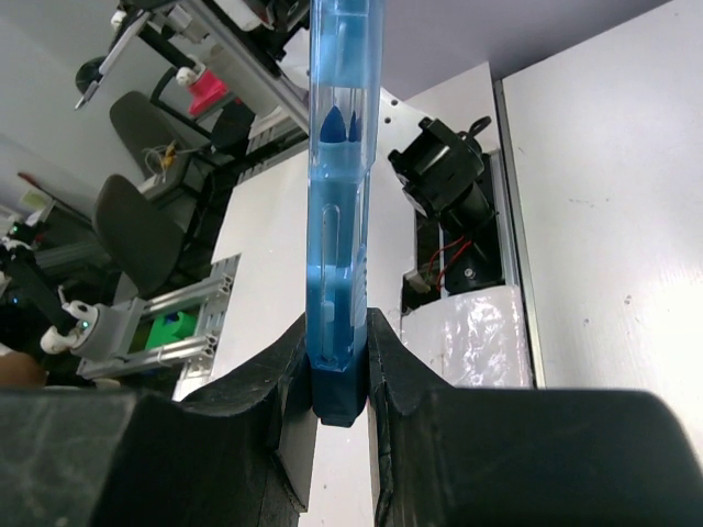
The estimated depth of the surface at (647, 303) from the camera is 15.2 inches.
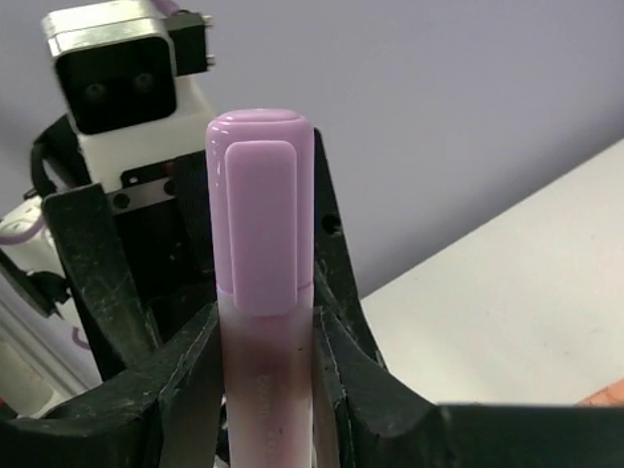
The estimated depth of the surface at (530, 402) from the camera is 20.4 inches.
